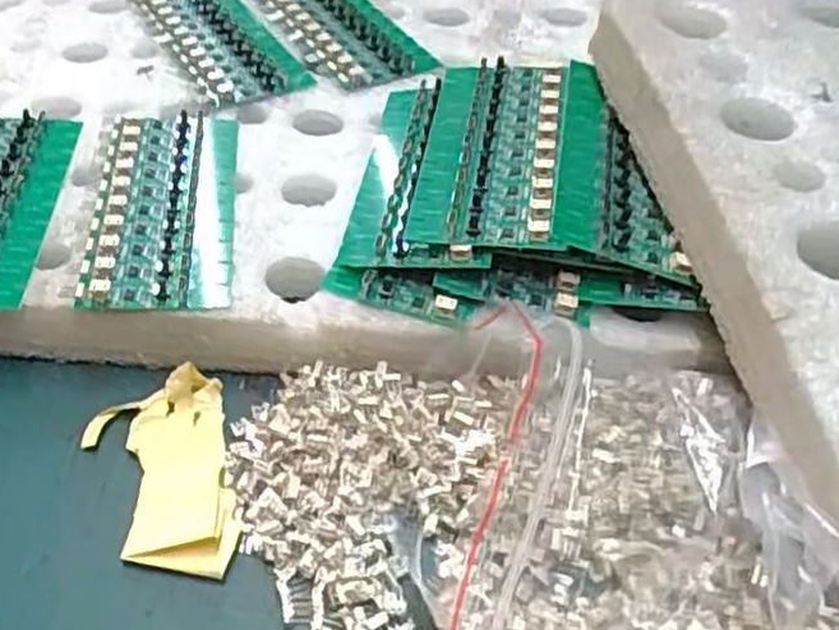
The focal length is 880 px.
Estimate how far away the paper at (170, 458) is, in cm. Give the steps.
Edge pixels: (187, 362), (188, 575)
Physical size ≈ 7.8 cm
Apparent size = √((188 - 187)² + (575 - 362)²) = 213 px
Depth = focal length · physical size / apparent size = 880 · 7.8 / 213 = 32.2 cm
